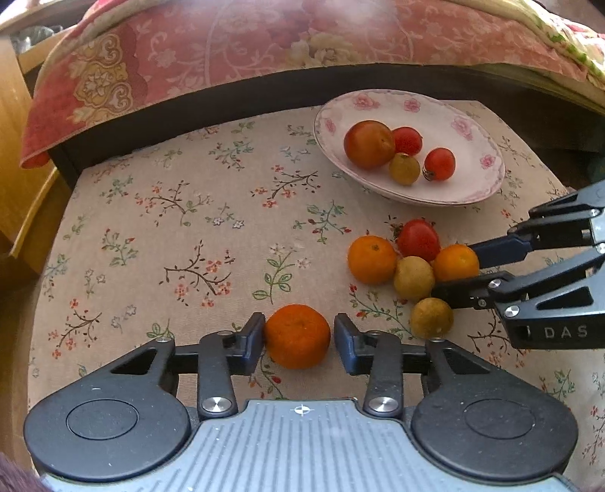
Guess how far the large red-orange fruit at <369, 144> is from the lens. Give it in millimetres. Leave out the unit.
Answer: 204
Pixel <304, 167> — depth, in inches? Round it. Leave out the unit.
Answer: 10
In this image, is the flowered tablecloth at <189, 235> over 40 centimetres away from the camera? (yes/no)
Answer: No.
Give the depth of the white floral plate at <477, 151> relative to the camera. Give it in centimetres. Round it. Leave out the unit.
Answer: 23
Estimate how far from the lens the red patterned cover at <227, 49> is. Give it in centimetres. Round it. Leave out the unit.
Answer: 24
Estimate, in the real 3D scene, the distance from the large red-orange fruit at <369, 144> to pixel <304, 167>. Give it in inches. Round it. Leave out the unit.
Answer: 3
